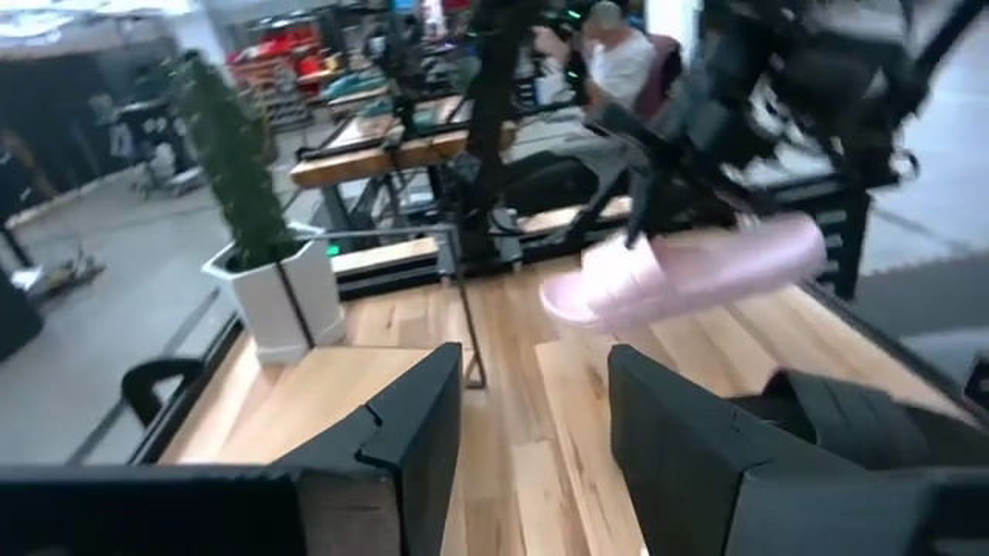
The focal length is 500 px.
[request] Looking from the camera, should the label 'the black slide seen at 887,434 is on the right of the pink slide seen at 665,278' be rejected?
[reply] no
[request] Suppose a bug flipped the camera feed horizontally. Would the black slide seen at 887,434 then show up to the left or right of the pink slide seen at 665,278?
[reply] left
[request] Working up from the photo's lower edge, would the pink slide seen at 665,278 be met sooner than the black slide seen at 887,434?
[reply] no
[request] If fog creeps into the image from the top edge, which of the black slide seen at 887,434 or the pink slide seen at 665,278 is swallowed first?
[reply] the pink slide
